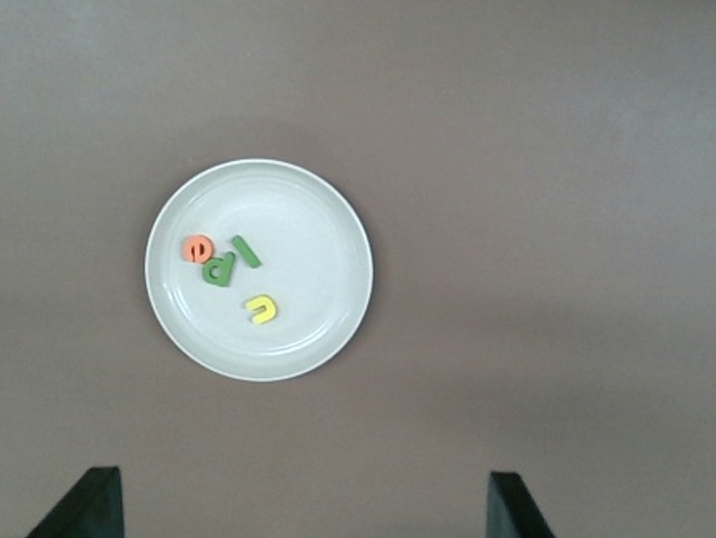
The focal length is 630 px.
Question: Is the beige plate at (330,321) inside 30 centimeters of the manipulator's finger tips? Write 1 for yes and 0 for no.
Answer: 0

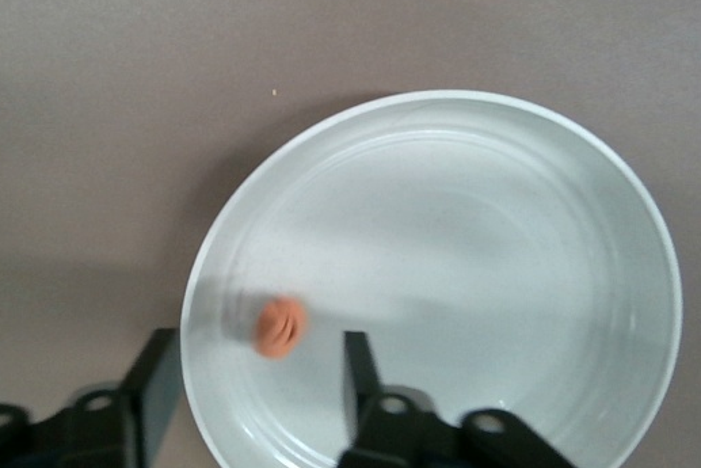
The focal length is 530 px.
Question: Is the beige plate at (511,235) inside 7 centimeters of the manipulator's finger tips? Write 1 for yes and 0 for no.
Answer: 0

